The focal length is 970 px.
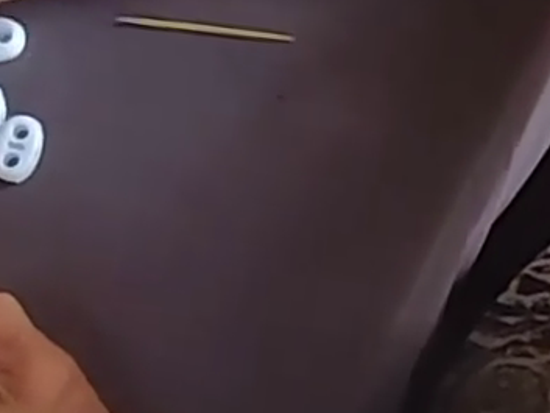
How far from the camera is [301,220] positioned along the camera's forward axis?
322 millimetres

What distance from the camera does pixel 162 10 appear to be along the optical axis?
0.336 m

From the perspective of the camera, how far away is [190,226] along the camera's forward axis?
0.318m

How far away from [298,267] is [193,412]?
0.191 ft

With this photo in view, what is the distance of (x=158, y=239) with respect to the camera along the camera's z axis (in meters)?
0.315

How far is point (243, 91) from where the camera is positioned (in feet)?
1.087

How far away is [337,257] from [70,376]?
0.333 feet

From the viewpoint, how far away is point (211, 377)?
306 millimetres

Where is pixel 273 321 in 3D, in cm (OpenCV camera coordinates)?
(-0.1, 3.8, 31.3)

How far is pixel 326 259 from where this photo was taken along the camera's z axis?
1.049 ft

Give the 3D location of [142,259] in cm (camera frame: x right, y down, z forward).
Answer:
(-4.4, 1.8, 31.3)

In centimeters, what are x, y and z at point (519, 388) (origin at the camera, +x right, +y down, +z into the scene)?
(7.9, 5.9, 31.4)

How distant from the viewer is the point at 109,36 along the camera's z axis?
0.334 metres

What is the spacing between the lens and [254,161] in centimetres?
32.5
